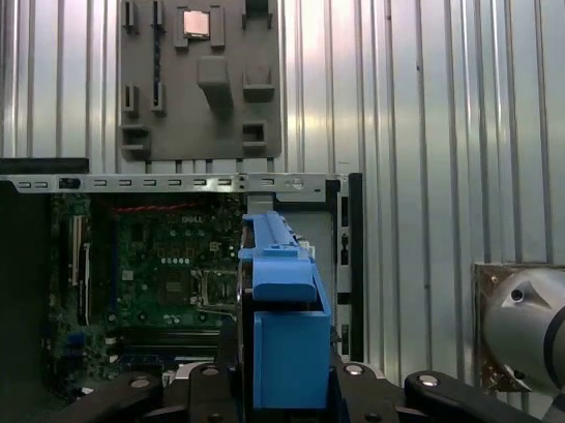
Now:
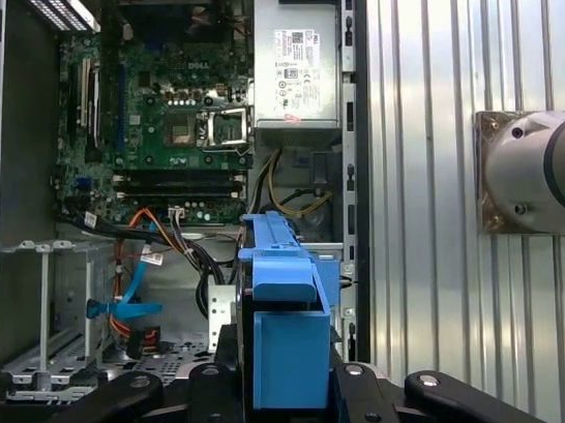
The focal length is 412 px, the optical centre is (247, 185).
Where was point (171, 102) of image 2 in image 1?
[164, 259]
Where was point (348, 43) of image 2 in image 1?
[343, 263]
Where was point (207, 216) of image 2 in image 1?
hidden
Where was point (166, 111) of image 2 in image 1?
[159, 267]
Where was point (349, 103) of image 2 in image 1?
[344, 326]
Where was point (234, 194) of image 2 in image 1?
hidden
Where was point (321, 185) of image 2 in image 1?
hidden
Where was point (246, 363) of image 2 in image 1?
on the gripper
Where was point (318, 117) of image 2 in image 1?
hidden
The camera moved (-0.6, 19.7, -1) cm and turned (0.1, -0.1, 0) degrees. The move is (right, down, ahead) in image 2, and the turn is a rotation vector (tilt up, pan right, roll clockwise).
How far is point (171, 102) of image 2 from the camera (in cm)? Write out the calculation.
Match in image 1: (164, 259)
Lens distortion: small
Corrected for the turn = (164, 259) rotated by (-0.1, 0.1, 0) degrees = (165, 260)
Shift in y = 260 - 102 = 158 px
Pixels from centre = 260 - 185 = 75 px
Depth = (focal length * move down - pixels from centre * move ahead) / shift = (412 * 19.7 - 75 * (-1)) / 158 = (8116.4 - (-75)) / 158 = 8191.4 / 158 = 51.8 cm
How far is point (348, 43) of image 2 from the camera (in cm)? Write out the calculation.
Match in image 1: (343, 263)
Lens distortion: small
Corrected for the turn = (343, 263) rotated by (-0.1, 0.1, 0) degrees = (344, 264)
Shift in y = 264 - 43 = 221 px
Pixels from centre = 264 - 185 = 79 px
Depth = (focal length * move down - pixels from centre * move ahead) / shift = (412 * 19.7 - 79 * (-1)) / 221 = (8116.4 - (-79)) / 221 = 8195.4 / 221 = 37.1 cm
